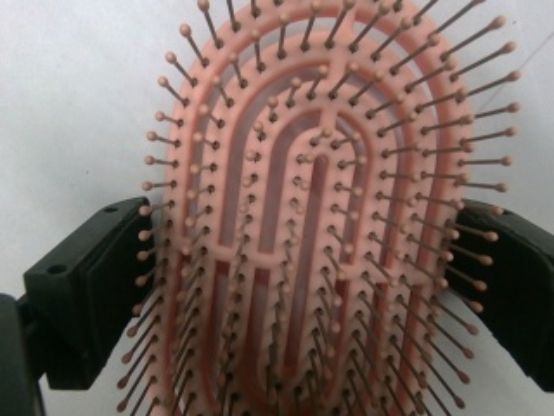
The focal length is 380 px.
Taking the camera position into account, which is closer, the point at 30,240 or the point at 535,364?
the point at 535,364

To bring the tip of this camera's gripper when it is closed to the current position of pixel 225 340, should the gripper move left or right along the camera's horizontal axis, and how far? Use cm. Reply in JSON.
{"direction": "left", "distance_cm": 1.8}

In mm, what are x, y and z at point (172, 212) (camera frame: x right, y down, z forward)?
(-22, 1, 79)

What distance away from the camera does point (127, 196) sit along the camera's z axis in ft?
0.32

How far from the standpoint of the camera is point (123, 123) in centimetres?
9.6

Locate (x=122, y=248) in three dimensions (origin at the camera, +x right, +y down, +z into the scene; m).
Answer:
(-0.030, 0.008, 0.071)

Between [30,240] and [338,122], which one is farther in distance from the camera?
[30,240]

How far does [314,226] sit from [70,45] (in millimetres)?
77

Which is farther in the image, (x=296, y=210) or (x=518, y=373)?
(x=518, y=373)

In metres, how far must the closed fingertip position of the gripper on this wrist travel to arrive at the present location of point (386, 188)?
0.04

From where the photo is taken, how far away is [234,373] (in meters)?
0.08

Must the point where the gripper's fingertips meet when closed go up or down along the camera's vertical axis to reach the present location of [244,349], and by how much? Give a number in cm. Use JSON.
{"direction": "down", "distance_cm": 2.5}

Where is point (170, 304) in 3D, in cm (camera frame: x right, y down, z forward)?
(-2.3, 2.1, 8.1)

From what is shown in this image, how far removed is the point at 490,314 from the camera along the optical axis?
0.250 feet

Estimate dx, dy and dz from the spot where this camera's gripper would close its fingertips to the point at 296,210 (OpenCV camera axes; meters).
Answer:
(-0.003, -0.006, -0.035)

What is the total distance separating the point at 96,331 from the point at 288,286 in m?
0.04

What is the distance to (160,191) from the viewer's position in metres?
0.10

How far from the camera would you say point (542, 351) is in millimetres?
65

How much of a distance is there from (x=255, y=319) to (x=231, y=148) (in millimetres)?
37

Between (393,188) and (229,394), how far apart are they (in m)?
0.06

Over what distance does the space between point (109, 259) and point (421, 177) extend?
0.06 metres

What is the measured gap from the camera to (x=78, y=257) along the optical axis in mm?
62

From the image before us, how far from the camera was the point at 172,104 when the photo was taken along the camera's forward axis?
96 mm

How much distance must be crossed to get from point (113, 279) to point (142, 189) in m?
0.04

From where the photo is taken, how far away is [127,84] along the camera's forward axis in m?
0.10
